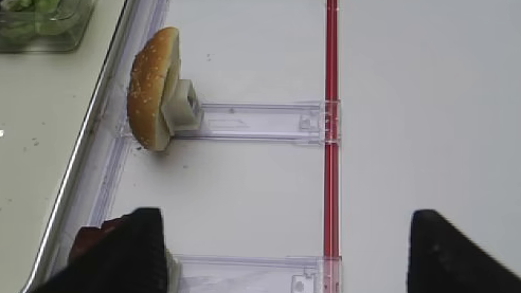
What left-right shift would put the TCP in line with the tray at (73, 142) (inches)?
6.5 inches to the left to line up with the tray at (73, 142).
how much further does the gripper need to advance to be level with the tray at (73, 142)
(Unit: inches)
Roughly 10.6 inches ahead of the tips.
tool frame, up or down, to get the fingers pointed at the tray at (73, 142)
For pointing at the tray at (73, 142), the required vertical shift in the end effector's frame is down.
